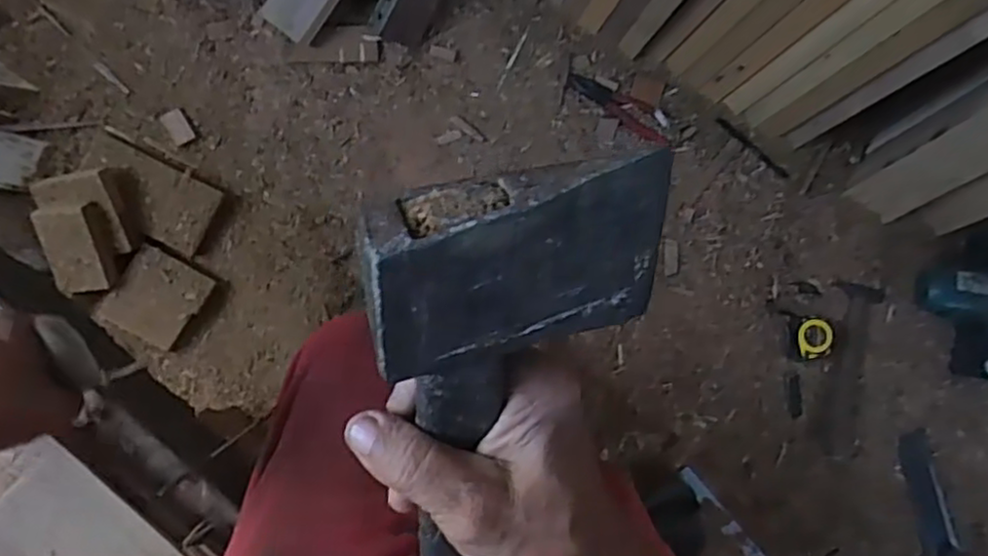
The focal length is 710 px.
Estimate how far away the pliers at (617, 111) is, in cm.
116.0
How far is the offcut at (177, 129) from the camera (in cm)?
106.1
